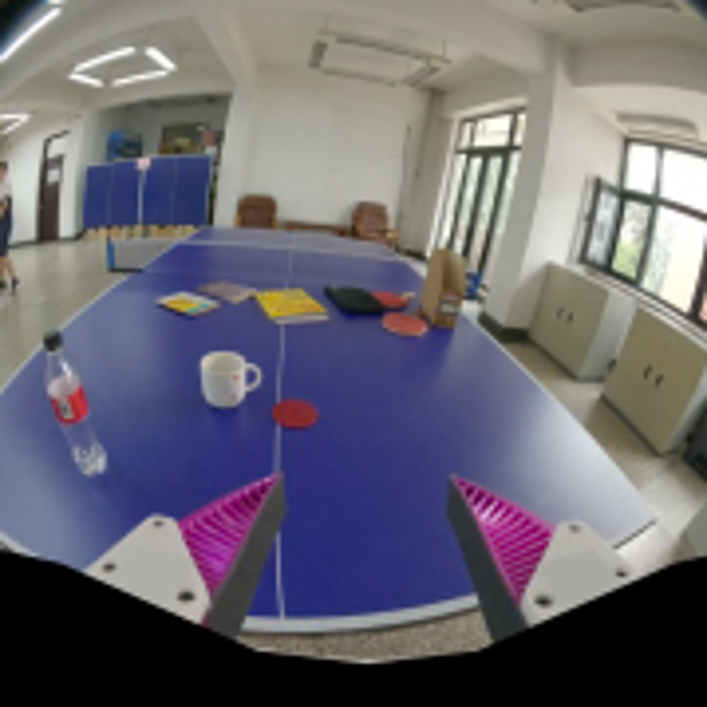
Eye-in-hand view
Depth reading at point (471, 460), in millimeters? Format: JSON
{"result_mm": 611}
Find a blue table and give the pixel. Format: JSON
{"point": [400, 444]}
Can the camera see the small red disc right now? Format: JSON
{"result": true}
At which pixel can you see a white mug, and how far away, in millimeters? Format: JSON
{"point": [227, 381], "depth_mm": 603}
